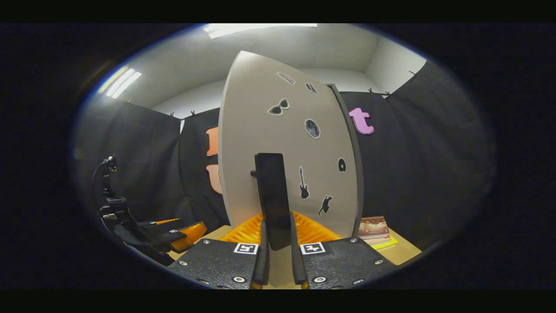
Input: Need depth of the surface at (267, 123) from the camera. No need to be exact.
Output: 0.17 meters
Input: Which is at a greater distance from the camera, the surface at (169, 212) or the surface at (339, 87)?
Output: the surface at (339, 87)
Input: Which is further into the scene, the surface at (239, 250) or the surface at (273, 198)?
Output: the surface at (273, 198)
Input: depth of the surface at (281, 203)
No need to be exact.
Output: 0.13 meters
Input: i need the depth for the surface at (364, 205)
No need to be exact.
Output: 0.80 meters
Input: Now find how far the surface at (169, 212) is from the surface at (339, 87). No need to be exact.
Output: 2.36 meters
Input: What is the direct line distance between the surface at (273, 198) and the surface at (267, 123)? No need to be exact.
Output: 0.10 meters
